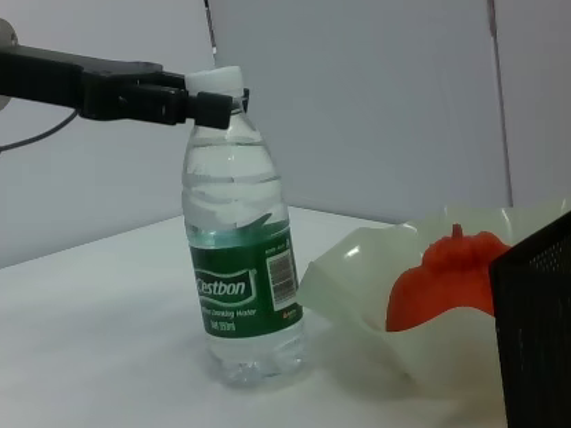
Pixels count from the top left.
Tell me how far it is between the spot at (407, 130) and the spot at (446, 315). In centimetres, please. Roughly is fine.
around 38 cm
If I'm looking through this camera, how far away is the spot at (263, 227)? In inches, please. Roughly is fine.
around 18 in
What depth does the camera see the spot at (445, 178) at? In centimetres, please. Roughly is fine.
around 72 cm
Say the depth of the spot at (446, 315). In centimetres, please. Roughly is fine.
around 39 cm
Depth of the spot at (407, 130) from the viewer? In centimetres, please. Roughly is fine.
around 75 cm
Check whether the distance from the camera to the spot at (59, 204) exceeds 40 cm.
yes
